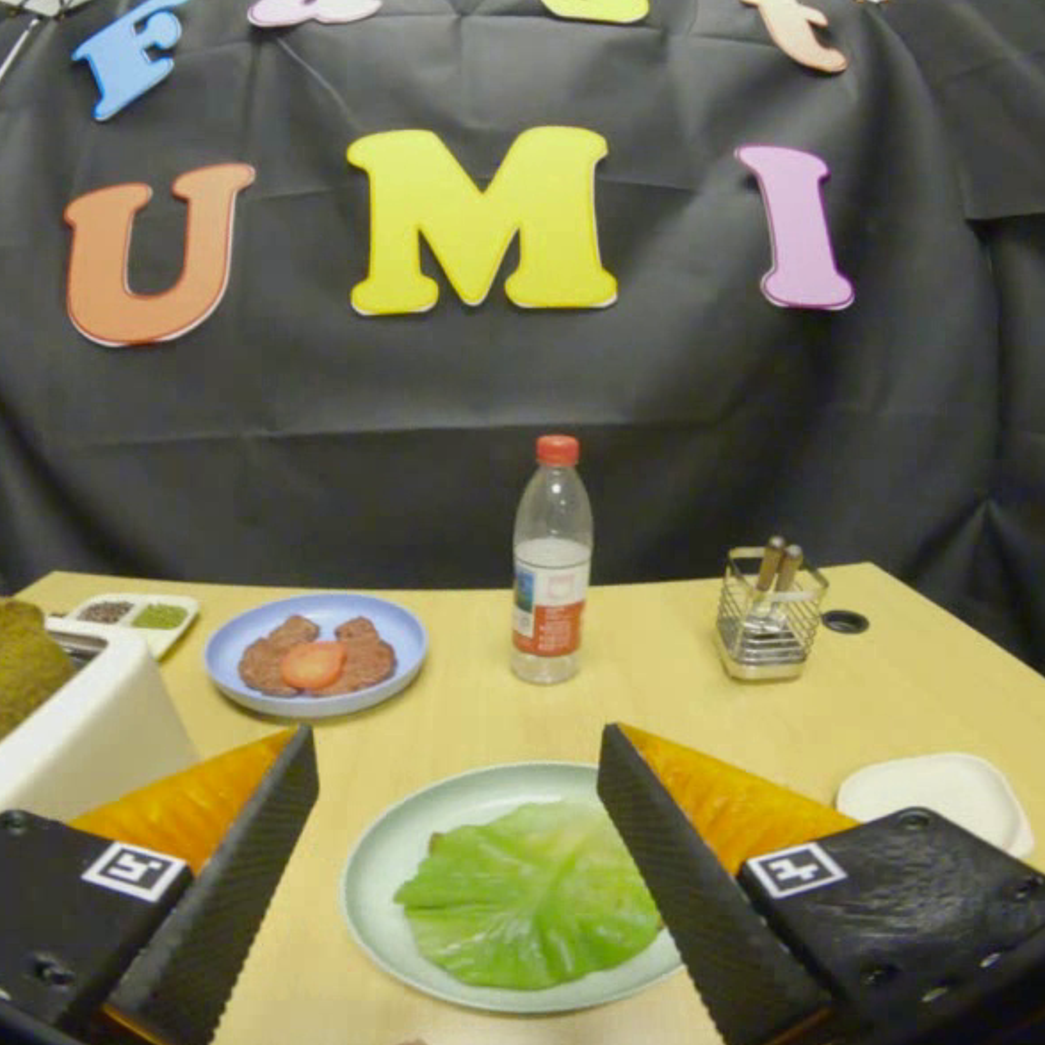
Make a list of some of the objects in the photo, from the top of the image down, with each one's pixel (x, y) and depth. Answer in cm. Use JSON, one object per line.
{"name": "colorful letter", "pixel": [542, 191], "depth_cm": 69.1}
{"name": "colorful letter", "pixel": [803, 271], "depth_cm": 70.5}
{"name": "colorful letter", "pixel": [102, 307], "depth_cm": 67.8}
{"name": "clear plastic bottle", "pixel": [552, 533], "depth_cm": 43.3}
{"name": "blue plate", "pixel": [396, 623], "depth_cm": 54.3}
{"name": "metal wire basket", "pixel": [762, 632], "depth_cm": 44.1}
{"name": "brown meat piece", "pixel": [369, 659], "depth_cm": 47.7}
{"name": "brown meat piece", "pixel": [259, 666], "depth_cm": 45.2}
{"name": "light green plate", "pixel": [396, 844], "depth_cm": 25.9}

